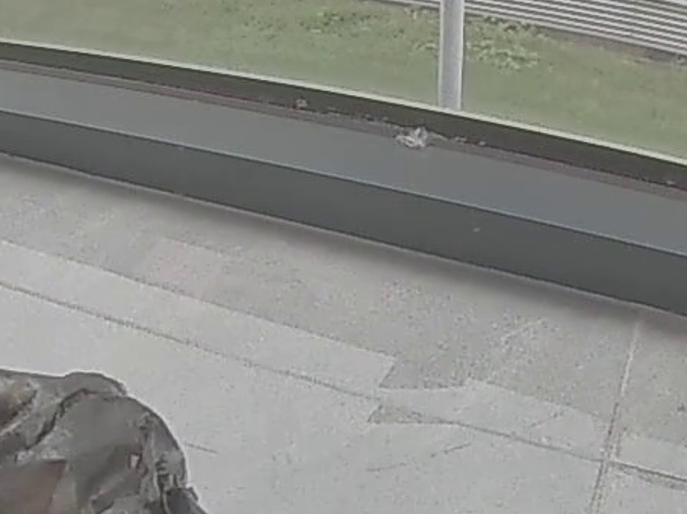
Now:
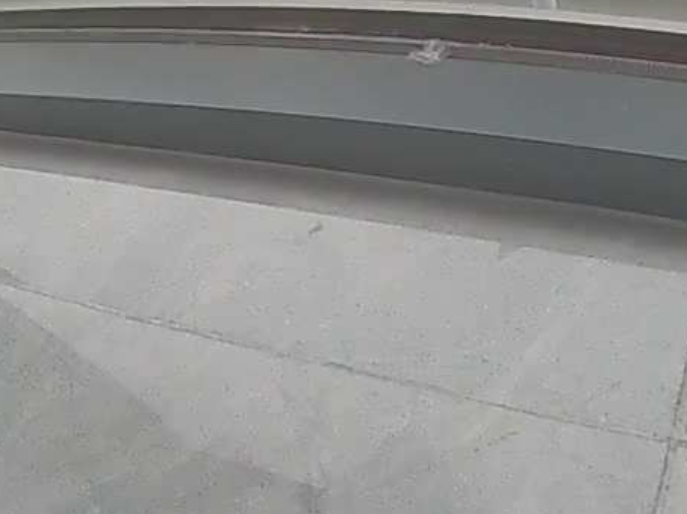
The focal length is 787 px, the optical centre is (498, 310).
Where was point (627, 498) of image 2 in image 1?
[565, 501]
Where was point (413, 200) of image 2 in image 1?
[382, 257]
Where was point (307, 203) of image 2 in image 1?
[285, 247]
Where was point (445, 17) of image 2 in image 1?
[429, 112]
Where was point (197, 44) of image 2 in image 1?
[199, 101]
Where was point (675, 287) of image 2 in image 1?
[607, 346]
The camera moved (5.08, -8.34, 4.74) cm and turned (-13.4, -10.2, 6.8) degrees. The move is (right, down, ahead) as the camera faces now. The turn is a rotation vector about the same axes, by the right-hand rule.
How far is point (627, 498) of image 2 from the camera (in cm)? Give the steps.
In image 1: (565, 501)
Lens distortion: small
Corrected for the turn = (565, 501) rotated by (13.4, 10.2, -6.8) degrees = (718, 299)
Disparity in y = 299 - 498 = -199 px
Pixels from centre = 299 - 310 = -11 px
Depth = (focal length · move down - pixels from centre · move ahead) / disparity = (787 · (-8.34) - (-11) · 4.74) / (-199) = (-6563.58 - (-52.14)) / (-199) = -6511.44 / (-199) = 32.7 cm
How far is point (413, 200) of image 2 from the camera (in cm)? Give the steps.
In image 1: (382, 257)
Lens distortion: small
Corrected for the turn = (382, 257) rotated by (13.4, 10.2, -6.8) degrees = (504, 74)
Disparity in y = 74 - 200 = -126 px
Pixels from centre = 74 - 310 = -236 px
Depth = (focal length · move down - pixels from centre · move ahead) / disparity = (787 · (-8.34) - (-236) · 4.74) / (-126) = (-6563.58 - (-1118.64)) / (-126) = -5444.94 / (-126) = 43.2 cm
